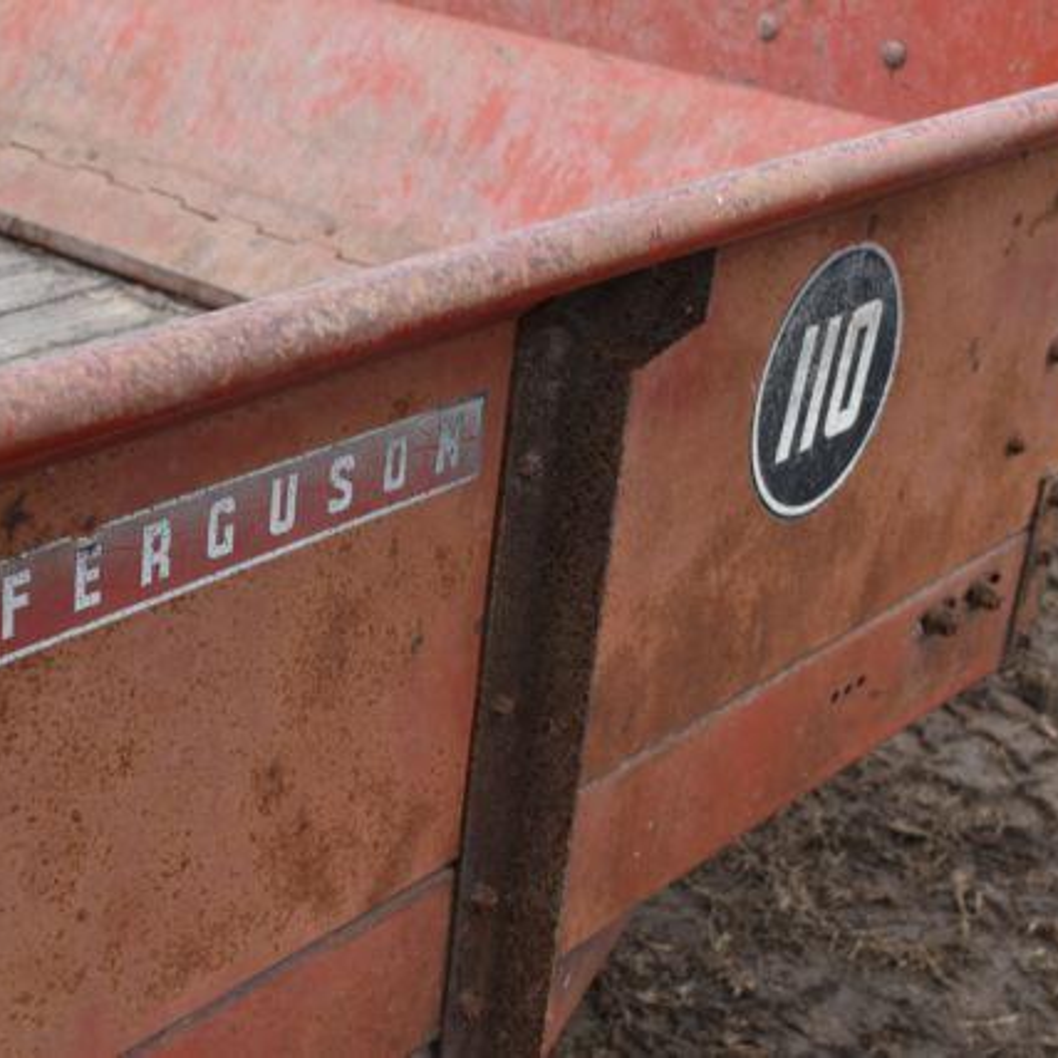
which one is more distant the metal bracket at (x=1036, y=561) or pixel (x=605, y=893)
the metal bracket at (x=1036, y=561)

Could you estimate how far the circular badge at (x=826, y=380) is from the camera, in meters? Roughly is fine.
1.60 m

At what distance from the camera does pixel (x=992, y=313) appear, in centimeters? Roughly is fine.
172 cm

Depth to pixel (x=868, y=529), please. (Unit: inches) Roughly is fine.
66 in

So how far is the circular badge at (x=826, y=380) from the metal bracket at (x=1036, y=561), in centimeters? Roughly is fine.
34 cm

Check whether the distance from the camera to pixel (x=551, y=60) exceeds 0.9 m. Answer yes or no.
yes

